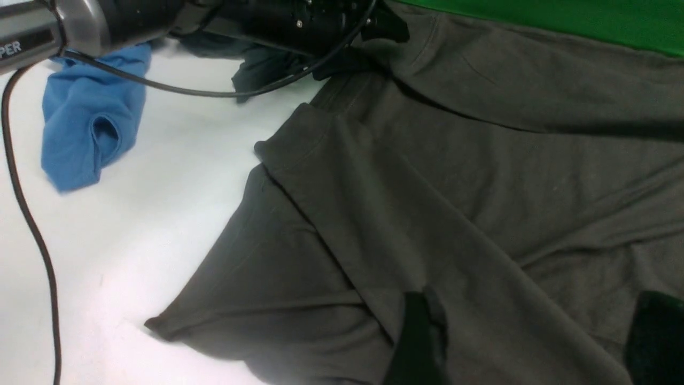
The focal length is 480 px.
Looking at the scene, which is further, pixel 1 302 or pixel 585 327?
pixel 1 302

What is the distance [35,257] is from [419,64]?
0.488m

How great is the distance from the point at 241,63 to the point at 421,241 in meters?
0.362

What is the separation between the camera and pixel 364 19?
0.492 meters

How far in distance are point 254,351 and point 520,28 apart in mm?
465

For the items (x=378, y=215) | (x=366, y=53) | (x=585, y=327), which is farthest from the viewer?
(x=366, y=53)

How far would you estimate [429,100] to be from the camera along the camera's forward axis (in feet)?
1.782

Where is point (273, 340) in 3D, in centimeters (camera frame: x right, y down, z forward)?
(-6.9, 12.3, 42.7)

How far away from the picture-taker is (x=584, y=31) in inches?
21.39

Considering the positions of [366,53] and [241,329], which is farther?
[366,53]

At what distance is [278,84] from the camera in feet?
1.932

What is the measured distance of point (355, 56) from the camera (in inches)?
22.82

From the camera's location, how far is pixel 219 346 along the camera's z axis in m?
0.435

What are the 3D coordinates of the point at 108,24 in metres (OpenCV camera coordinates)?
(-0.175, -0.127, 0.351)

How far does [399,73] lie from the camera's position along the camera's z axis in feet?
1.861

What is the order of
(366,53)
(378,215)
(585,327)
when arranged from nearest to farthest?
1. (585,327)
2. (378,215)
3. (366,53)

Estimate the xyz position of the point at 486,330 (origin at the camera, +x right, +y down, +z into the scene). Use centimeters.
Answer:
(10.9, 10.5, 39.5)

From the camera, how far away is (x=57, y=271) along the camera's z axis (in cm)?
52.3

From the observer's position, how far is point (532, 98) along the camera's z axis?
0.512 m

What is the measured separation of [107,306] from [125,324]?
0.033 metres

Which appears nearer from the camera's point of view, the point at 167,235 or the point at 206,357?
the point at 206,357

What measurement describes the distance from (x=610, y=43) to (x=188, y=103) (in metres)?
0.503

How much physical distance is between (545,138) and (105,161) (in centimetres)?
50.3
